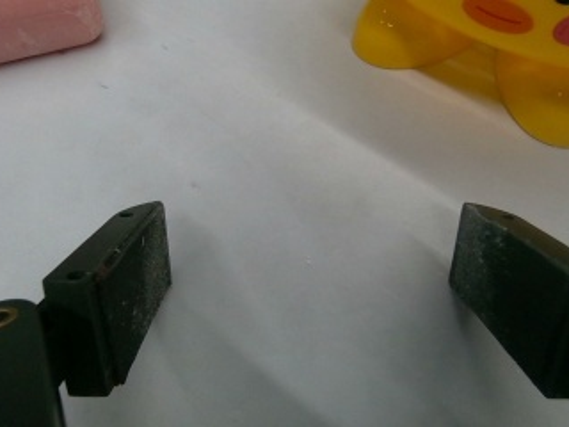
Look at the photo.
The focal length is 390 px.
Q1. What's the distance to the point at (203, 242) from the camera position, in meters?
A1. 0.106 meters

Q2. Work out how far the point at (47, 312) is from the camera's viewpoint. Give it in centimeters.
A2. 6.0 centimeters

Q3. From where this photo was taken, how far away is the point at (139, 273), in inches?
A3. 2.9 inches

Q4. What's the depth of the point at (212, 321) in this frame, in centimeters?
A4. 9.7 centimeters

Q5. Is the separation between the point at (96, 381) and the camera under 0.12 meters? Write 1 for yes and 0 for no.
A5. 1

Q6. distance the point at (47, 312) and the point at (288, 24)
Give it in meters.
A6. 0.132 meters

